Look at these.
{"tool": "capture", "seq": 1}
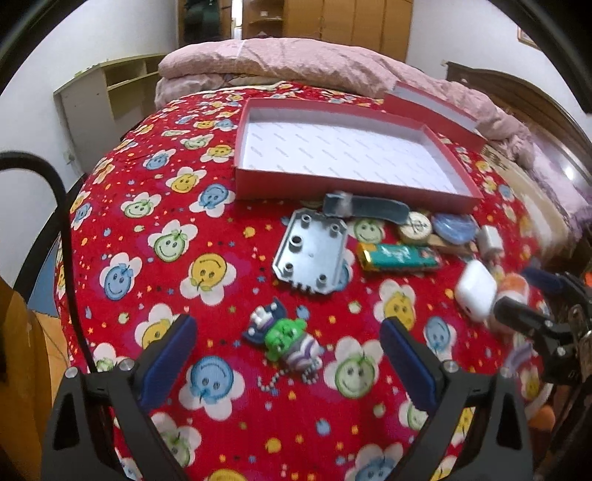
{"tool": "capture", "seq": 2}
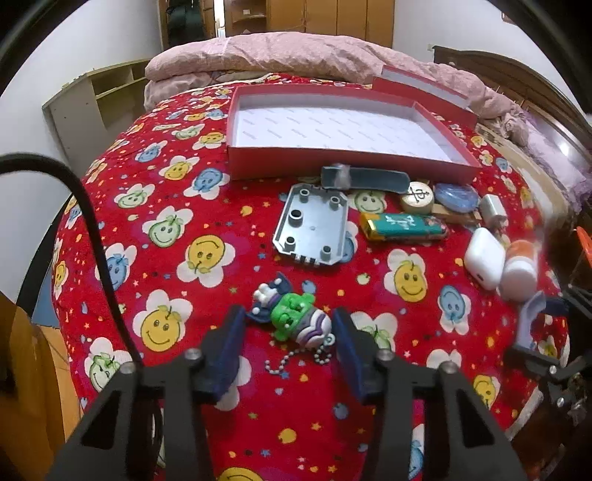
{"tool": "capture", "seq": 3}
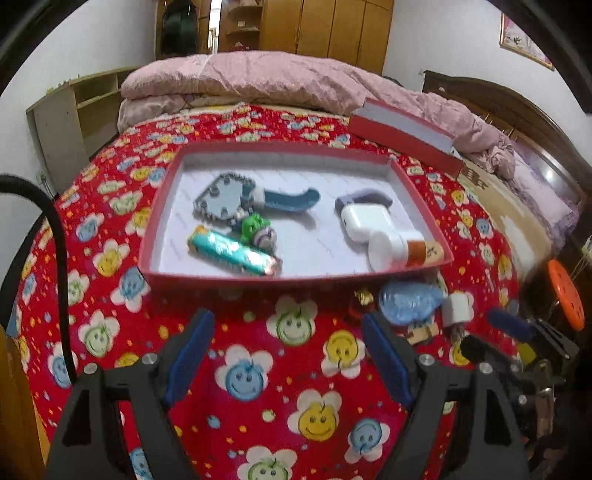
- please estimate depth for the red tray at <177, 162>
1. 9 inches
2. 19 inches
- 1
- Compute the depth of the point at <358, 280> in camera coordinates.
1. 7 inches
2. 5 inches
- 1
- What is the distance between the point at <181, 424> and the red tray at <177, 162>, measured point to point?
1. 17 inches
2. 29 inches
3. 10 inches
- 3
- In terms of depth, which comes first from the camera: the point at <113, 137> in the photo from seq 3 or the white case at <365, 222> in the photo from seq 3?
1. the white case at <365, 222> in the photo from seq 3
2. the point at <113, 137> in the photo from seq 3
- 1
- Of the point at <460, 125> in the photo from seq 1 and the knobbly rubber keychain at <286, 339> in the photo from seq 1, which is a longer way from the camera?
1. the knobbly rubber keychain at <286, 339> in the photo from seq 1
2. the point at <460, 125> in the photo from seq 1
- 2
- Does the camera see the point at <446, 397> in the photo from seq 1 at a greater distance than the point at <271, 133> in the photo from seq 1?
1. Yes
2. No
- 2
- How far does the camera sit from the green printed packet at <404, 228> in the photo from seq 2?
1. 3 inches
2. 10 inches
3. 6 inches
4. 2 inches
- 3
